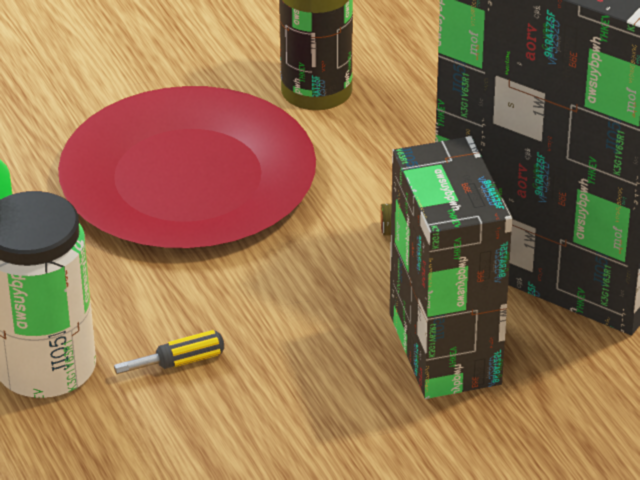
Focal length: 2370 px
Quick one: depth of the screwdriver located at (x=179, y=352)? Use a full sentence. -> Measured from the camera, the screwdriver located at (x=179, y=352) is 5.9 feet away.
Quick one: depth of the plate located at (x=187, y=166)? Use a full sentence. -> Measured from the camera, the plate located at (x=187, y=166) is 6.5 feet away.
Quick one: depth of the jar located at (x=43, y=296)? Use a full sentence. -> Measured from the camera, the jar located at (x=43, y=296) is 5.6 feet away.
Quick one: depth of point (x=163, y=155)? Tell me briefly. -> Measured from the camera, point (x=163, y=155) is 6.6 feet away.
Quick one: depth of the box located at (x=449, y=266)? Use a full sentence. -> Measured from the camera, the box located at (x=449, y=266) is 5.6 feet away.
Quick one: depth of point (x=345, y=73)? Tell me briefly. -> Measured from the camera, point (x=345, y=73) is 6.7 feet away.
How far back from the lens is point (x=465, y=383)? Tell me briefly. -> The camera sees point (x=465, y=383) at a depth of 5.9 feet.
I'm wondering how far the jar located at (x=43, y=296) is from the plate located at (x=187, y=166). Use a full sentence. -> The real-world distance between the plate located at (x=187, y=166) and the jar located at (x=43, y=296) is approximately 1.0 feet.
